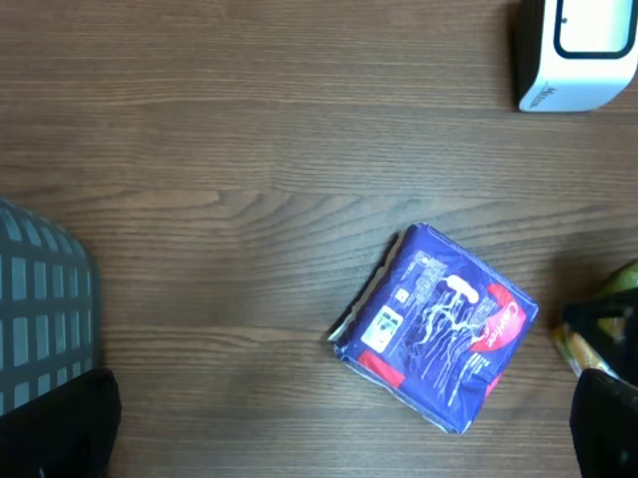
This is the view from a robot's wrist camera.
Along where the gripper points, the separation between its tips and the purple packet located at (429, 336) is 19.9 centimetres.
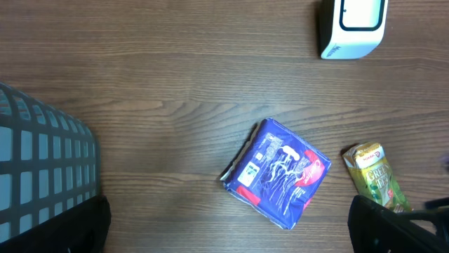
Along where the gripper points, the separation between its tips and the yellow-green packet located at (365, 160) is 23.7 centimetres.
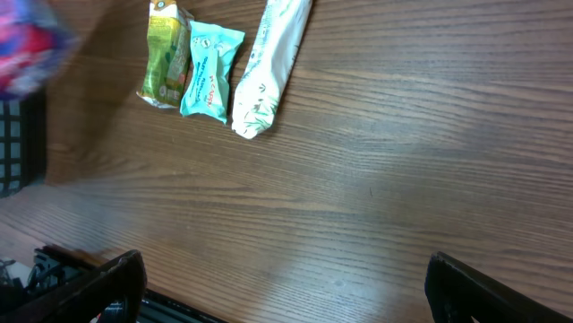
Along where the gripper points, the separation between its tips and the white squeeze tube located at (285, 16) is 29.6 centimetres.
